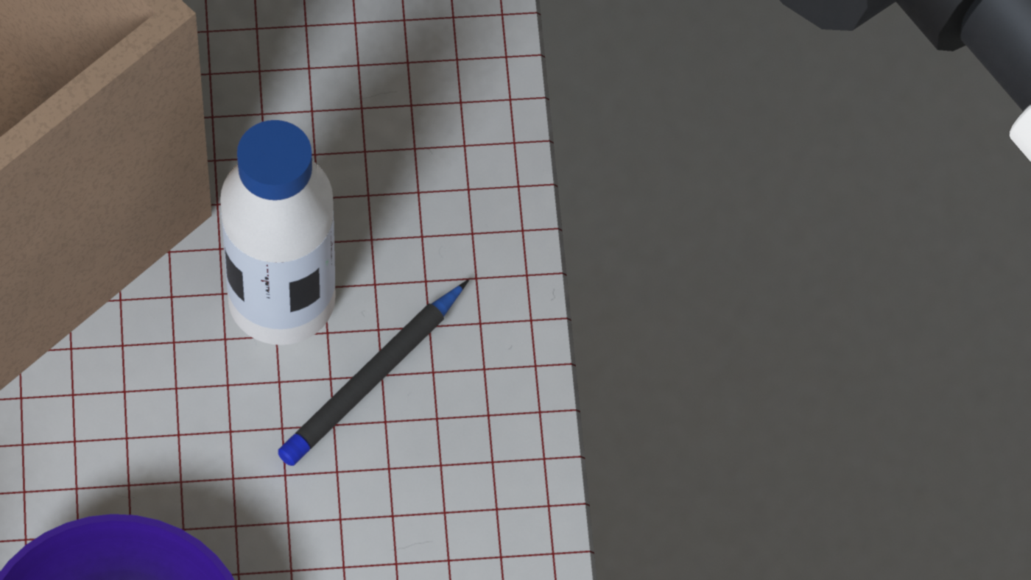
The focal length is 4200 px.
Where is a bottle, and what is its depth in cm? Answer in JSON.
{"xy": [278, 236], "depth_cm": 170.6}
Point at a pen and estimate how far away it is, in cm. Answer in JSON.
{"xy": [367, 377], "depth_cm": 177.3}
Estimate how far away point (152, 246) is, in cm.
179.2
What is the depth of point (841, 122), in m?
2.805
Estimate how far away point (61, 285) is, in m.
1.749
